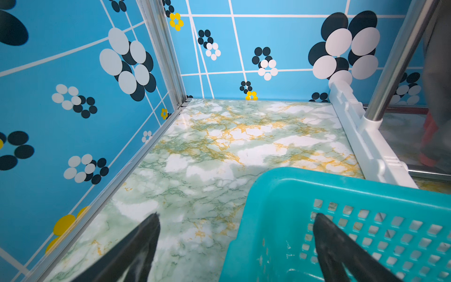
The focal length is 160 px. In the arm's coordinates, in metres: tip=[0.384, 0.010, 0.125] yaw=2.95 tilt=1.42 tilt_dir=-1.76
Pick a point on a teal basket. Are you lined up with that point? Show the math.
Teal basket: pixel (397, 219)
Spot straight below the gripper: (234, 232)
Gap right in the picture ~ 0.123 m
Gap up in the picture ~ 0.013 m
Picture right, in the arm's axes = (cos(yaw), sin(yaw)) = (cos(2.95), sin(2.95)) = (-0.982, 0.190)
Picture up, in the arm's axes = (-sin(yaw), cos(yaw)) = (-0.190, -0.982)
Move = gap right * picture right + gap up * picture up = 0.123 * (-0.982, 0.190) + 0.013 * (-0.190, -0.982) = (-0.123, 0.011) m
Target = tip + move = (0.384, 0.010) + (-0.123, 0.011) = (0.261, 0.021) m
Distance to move = sqrt((-0.123)**2 + 0.011**2) = 0.123 m
Lined up (within 0.02 m)? 0.123 >= 0.02, so no
